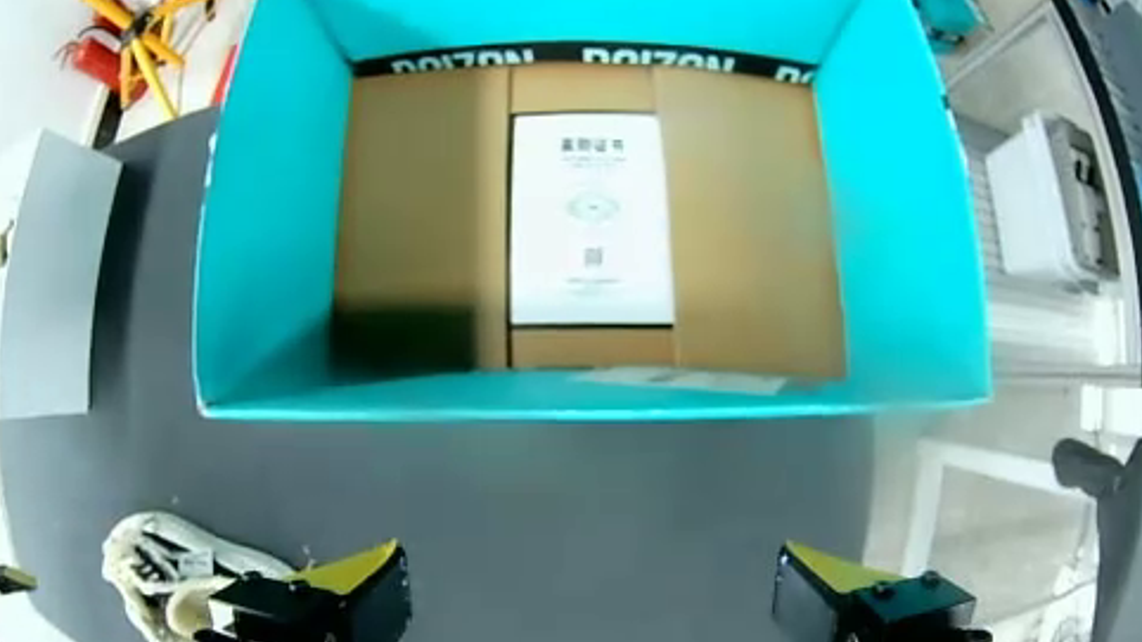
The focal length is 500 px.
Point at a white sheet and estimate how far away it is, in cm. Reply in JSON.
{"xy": [593, 221], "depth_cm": 34.4}
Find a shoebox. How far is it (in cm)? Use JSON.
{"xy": [264, 176], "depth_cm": 23.5}
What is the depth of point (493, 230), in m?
0.34
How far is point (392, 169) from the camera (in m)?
0.34
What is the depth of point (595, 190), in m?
0.34
